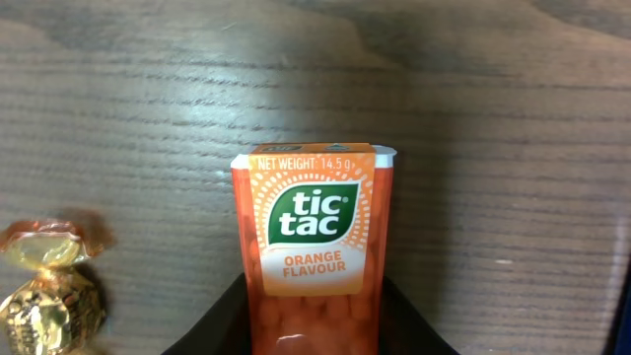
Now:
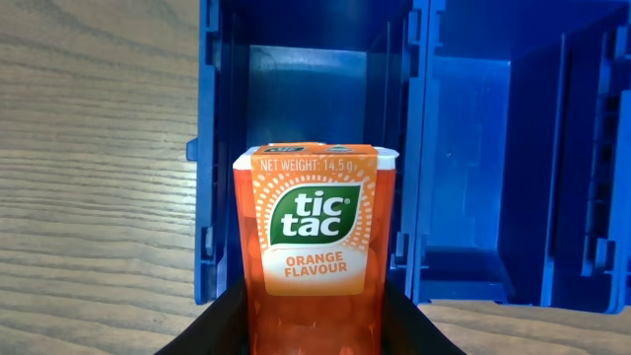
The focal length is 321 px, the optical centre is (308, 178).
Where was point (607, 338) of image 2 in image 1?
out of view
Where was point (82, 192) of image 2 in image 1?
out of view
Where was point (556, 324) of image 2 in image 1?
out of view
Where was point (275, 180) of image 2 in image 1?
moved
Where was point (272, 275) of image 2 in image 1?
moved
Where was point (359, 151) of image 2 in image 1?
moved
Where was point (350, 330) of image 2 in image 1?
moved
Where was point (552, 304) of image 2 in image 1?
out of view
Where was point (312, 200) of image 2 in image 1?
moved
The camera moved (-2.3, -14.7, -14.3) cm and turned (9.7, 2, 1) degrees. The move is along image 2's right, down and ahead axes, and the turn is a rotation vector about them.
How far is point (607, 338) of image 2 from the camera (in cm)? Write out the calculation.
Match in image 1: out of view, so can't triangulate
Depth ≈ 23.5 cm
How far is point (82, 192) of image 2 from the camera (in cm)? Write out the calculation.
Match in image 1: out of view, so can't triangulate
Depth ≈ 22.0 cm
